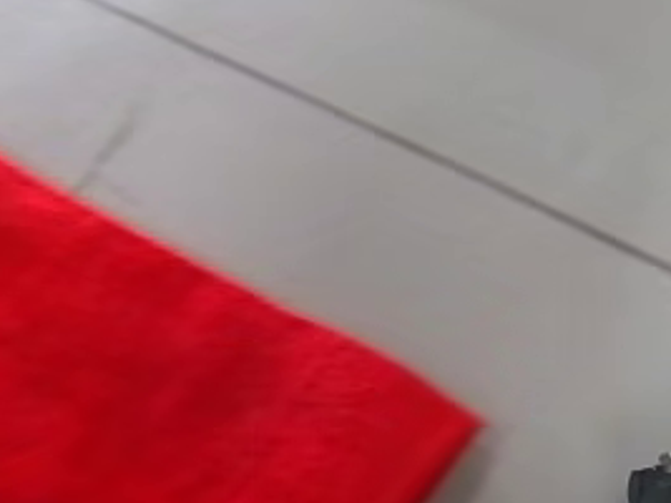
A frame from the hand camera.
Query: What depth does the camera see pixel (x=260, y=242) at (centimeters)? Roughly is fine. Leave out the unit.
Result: 13
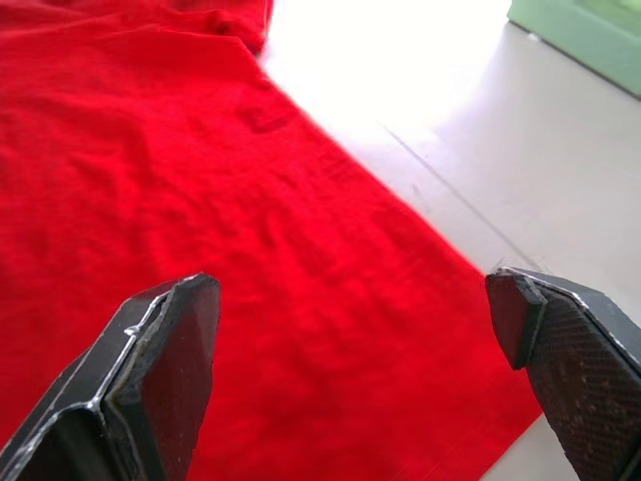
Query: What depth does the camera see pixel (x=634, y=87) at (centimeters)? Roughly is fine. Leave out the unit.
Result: 26
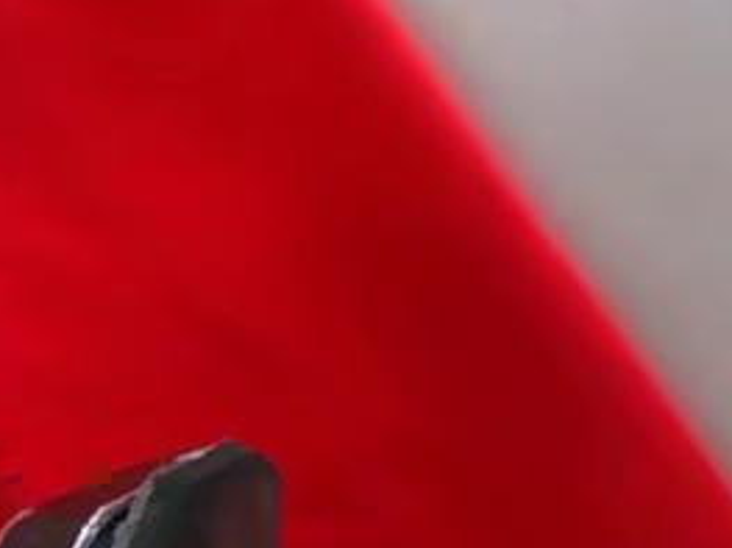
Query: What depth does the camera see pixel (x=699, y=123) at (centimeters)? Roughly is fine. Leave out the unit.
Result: 15
